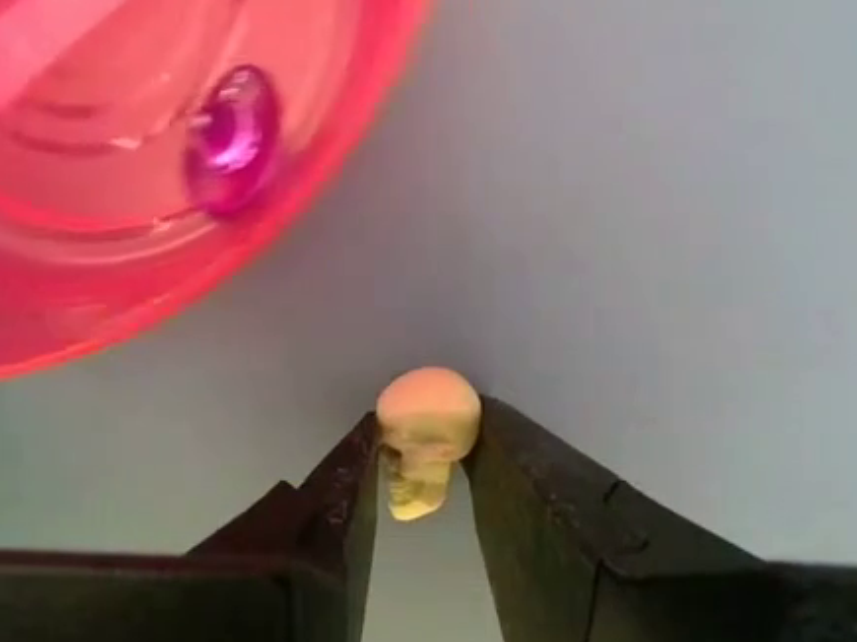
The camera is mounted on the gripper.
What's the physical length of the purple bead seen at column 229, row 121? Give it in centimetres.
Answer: About 2.4 centimetres
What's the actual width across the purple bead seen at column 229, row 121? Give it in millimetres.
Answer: About 14 millimetres
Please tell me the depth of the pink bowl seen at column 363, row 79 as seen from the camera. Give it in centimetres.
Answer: About 10.0 centimetres
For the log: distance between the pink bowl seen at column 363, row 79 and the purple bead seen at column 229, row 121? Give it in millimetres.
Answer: About 22 millimetres
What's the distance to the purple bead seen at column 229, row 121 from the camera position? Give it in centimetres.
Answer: About 10.2 centimetres
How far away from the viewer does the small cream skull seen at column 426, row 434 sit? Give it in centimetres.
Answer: About 9.6 centimetres
